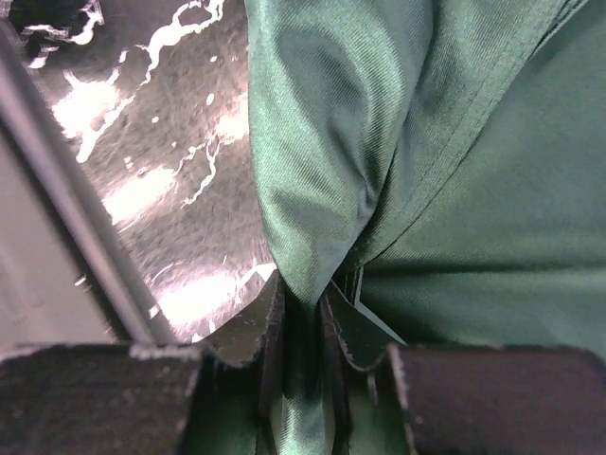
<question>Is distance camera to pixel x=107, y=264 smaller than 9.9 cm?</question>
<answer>No.</answer>
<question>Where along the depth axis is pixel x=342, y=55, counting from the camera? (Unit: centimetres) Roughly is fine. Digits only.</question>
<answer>11</answer>
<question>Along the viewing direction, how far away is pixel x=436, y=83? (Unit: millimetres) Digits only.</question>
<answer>121</answer>
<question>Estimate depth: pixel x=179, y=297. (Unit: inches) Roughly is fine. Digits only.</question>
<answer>7</answer>
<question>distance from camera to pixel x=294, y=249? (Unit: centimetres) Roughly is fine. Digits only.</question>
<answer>12</answer>
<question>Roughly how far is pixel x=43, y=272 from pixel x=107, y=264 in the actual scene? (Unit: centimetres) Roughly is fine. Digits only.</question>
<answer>5</answer>
